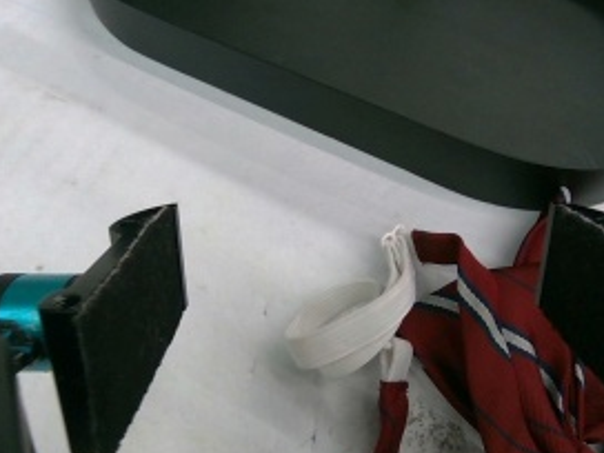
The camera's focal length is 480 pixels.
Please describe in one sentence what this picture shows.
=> A close-up view past two black gripper jaws shows a dark red striped fabric item with a white looped strap lying near a large dark object with a rounded corner.
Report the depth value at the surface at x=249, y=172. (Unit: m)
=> about 0.189 m
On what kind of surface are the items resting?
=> They are resting on a white, slightly marked surface.
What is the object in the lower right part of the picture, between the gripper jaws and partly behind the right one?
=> Dark red striped fabric, possibly a necktie
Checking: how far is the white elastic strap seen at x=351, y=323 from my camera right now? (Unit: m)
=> about 0.135 m
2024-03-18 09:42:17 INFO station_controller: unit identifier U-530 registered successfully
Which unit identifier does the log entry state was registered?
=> U-530
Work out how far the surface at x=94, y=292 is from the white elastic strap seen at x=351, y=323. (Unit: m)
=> about 0.082 m
